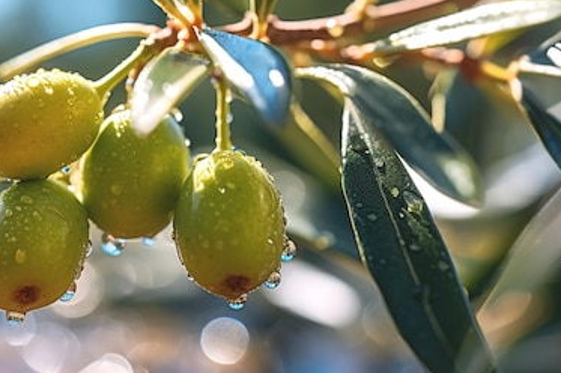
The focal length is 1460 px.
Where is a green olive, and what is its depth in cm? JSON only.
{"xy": [229, 224], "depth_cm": 20.7}
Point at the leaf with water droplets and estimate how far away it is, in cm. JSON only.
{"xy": [426, 288], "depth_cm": 20.5}
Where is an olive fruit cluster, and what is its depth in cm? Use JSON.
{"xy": [109, 196], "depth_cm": 21.9}
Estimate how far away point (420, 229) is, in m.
0.21
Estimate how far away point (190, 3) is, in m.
0.23
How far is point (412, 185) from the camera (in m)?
0.21
